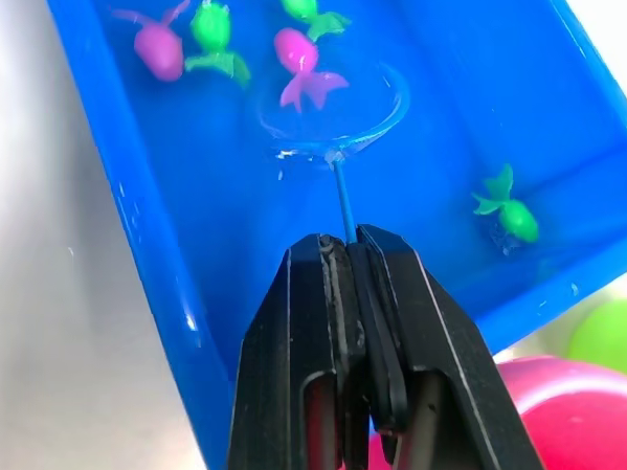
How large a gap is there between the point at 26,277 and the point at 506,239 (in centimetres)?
21.5

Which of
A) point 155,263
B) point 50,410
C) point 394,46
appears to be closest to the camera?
point 155,263

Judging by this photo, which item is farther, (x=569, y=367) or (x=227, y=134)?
(x=227, y=134)

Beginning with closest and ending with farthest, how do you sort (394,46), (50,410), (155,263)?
(155,263)
(50,410)
(394,46)

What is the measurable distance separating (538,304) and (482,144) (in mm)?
109

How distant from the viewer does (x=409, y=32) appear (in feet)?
0.727

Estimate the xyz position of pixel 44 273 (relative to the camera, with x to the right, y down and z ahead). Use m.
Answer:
(-0.106, 0.015, 0.160)

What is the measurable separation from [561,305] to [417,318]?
0.102 metres

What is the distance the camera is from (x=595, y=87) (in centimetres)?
17.6

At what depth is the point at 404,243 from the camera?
0.079 meters

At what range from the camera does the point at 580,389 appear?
11.8 cm

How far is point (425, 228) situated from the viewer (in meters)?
0.198

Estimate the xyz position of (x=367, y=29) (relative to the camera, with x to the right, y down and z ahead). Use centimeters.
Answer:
(2.8, -10.7, 21.1)

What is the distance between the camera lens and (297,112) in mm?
186

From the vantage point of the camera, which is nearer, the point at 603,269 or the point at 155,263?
the point at 155,263

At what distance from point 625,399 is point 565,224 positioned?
10.1 cm

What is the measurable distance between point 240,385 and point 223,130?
13.9cm

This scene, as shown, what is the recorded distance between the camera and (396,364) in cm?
6.0

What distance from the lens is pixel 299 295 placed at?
0.067m

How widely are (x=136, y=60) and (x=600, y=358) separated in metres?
0.248

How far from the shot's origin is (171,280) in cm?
9.3

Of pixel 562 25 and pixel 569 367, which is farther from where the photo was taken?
pixel 562 25

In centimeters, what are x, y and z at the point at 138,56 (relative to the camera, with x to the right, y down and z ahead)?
(-7.5, -7.7, 17.2)
